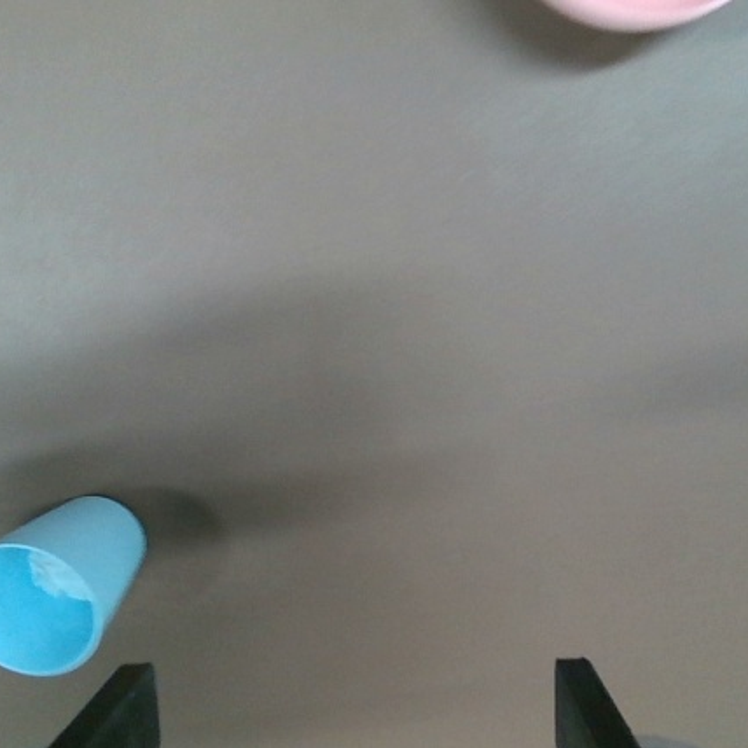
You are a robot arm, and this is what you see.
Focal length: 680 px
1. 0.5 meters forward along the gripper axis — would that still leave it short of the bright cup at (37,595)? Yes or no?
no
2. Should the end effector go left or right so it's aligned with the bright cup at (37,595)?
left
